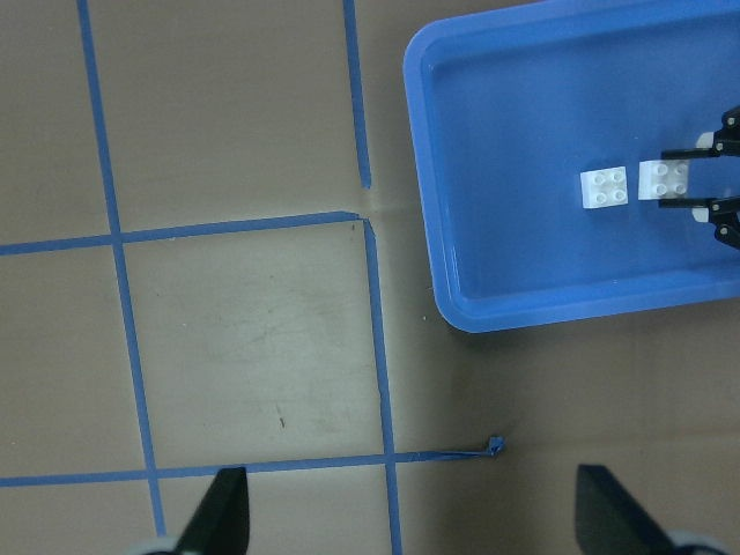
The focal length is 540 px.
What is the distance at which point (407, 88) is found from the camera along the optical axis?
44.3 cm

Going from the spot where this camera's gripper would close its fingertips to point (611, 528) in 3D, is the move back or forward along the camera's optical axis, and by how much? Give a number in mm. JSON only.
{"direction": "back", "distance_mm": 36}

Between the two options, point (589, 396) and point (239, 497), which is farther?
point (589, 396)

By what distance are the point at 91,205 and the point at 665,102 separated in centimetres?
52.4

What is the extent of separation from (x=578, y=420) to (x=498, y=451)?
0.265 ft

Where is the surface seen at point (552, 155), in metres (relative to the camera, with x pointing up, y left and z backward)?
(0.110, -0.158, -0.474)

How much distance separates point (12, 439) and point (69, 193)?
25.8cm

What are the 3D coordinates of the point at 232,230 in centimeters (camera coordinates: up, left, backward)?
(4.6, 13.0, -49.9)

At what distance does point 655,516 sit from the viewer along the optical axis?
517 millimetres

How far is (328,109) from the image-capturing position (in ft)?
1.574

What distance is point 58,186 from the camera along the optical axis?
0.501 meters

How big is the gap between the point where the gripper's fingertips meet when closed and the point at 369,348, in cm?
34.8

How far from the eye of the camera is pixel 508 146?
0.475 meters

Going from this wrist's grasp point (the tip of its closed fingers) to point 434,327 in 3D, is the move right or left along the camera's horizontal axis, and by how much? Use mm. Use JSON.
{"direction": "right", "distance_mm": 45}

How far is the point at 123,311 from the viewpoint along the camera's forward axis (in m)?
0.515

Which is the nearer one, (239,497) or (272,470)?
(239,497)

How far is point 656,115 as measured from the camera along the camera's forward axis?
1.524 ft

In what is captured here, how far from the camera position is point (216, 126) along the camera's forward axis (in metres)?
0.487

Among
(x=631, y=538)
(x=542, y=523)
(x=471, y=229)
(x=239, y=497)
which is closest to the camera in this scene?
(x=631, y=538)

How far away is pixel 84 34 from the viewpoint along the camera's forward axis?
0.481 m

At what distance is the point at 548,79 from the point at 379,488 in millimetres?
411

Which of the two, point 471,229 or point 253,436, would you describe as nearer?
point 471,229

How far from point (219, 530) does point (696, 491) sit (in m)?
0.543

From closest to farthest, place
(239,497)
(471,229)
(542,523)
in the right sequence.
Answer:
1. (239,497)
2. (471,229)
3. (542,523)

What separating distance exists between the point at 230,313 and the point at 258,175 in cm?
13.3

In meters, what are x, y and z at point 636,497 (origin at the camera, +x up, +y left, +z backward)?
(-0.210, -0.254, -0.515)

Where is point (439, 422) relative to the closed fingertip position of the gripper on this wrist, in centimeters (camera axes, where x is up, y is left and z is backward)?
(-8.0, -5.2, -35.4)
